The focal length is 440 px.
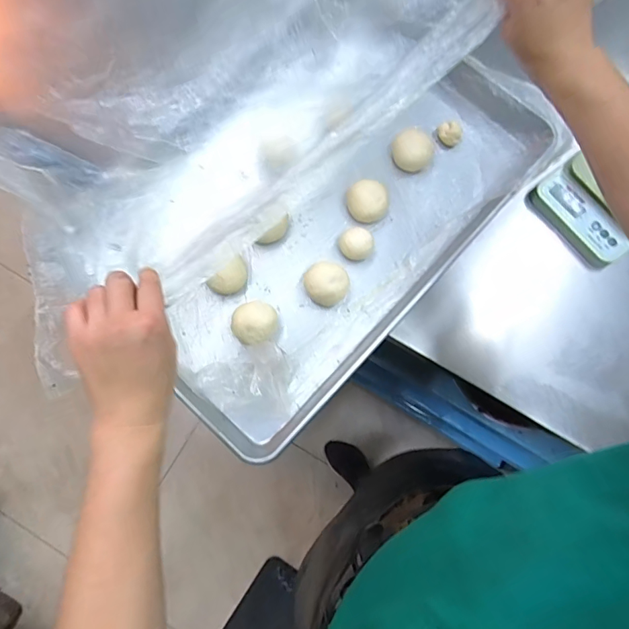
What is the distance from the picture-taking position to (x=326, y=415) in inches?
55.14

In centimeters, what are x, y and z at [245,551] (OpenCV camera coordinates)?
(-20.9, 71.9, 133.1)

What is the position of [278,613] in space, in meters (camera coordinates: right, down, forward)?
(-0.106, 0.887, 1.299)

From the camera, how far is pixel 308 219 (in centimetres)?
61.9

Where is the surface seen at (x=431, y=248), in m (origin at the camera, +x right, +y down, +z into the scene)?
(0.161, -0.091, 0.602)

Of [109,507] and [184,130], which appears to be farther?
[184,130]

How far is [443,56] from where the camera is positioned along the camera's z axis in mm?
416

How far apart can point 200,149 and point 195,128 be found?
0.076ft

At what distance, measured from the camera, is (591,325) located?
1.958ft

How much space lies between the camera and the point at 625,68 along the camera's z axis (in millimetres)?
751

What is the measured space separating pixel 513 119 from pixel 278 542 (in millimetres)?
1268

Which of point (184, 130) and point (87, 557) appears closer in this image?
point (87, 557)

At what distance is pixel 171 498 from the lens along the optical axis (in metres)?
1.330

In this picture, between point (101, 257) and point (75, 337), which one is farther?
point (101, 257)

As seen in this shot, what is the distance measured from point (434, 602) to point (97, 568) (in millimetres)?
219

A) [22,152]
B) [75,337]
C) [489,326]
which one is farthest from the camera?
[489,326]

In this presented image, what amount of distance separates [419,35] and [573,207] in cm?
32.4

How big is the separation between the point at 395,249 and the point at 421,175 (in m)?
0.128

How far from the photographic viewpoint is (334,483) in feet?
4.461

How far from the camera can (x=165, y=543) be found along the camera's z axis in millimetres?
1318

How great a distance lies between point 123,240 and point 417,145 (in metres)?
0.428

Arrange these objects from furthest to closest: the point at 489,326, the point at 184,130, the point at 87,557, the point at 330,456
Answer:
the point at 330,456, the point at 489,326, the point at 184,130, the point at 87,557

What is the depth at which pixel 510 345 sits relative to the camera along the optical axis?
23.58 inches
